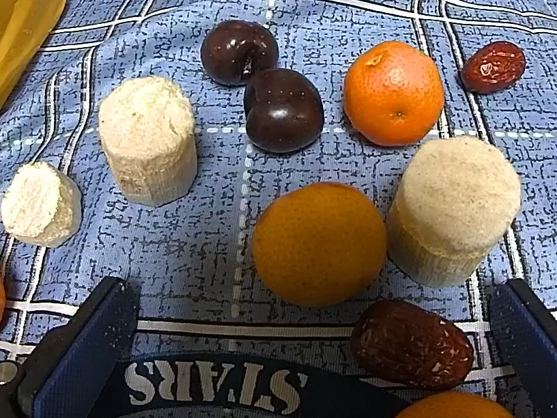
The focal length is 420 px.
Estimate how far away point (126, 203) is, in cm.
12.6
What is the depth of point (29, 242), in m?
0.109
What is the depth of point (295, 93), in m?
0.129
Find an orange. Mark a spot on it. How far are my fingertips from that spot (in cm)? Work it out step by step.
Where the fingertips would meet: at (313, 268), depth ≈ 13.1 cm
Orange: at (393, 95), depth ≈ 12.1 cm
Forward = object depth - fingertip depth = 12.1 - 13.1 = -1.0 cm
Right of the fingertips ≈ 2.3 cm
Down from the fingertips ≈ -5.3 cm
Straight-line distance = √(forward² + right² + down²) = √((-1.0)² + 2.3² + (-5.3)²) = 5.9 cm
